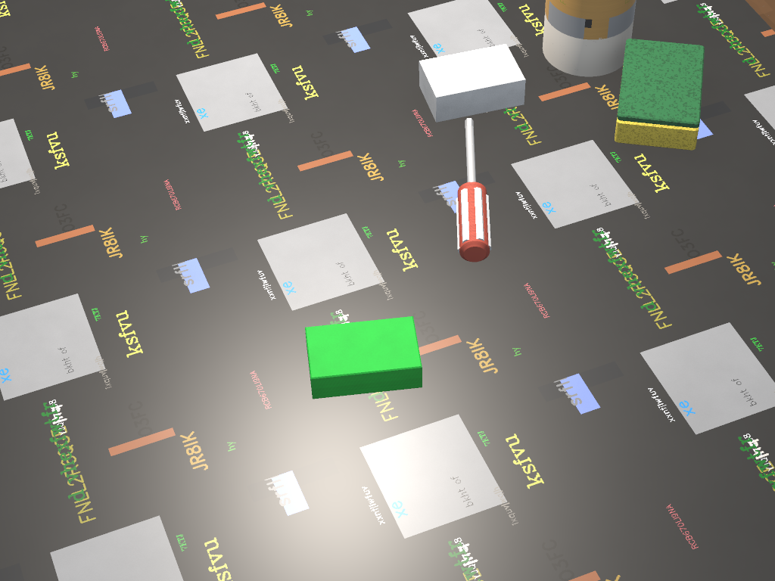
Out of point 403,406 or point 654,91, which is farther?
point 654,91

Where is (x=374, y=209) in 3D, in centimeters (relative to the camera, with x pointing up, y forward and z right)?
(6.4, 121.0, -1.0)

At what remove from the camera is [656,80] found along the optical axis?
1.263m

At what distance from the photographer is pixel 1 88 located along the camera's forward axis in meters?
1.320

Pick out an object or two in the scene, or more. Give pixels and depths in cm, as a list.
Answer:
- block (471, 82): 126.9 cm
- box (363, 357): 107.7 cm

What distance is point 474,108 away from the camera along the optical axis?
4.196ft

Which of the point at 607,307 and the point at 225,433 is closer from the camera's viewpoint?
the point at 225,433

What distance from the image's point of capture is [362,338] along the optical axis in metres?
1.089

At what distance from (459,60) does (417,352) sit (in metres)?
0.319

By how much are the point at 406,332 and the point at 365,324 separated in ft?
0.101

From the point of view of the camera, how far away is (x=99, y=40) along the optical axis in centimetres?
136.2

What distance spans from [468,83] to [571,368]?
0.292 m

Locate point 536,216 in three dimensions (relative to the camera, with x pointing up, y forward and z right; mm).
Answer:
(58, 1202, 117)

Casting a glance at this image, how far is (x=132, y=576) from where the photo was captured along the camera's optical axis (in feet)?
3.240

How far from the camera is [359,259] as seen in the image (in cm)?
117.4

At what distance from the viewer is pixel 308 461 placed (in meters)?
1.046

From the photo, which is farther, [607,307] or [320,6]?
[320,6]

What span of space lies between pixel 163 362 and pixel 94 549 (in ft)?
0.528
